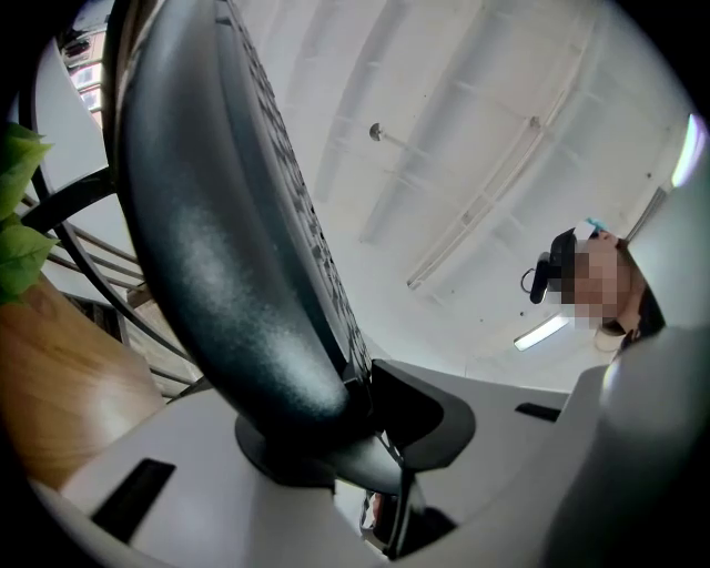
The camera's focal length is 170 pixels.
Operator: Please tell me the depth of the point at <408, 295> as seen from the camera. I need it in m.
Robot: around 2.60 m
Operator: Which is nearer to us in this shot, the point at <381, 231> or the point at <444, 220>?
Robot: the point at <444, 220>
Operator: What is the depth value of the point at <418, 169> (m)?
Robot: around 1.95 m
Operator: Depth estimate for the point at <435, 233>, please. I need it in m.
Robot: around 2.21 m
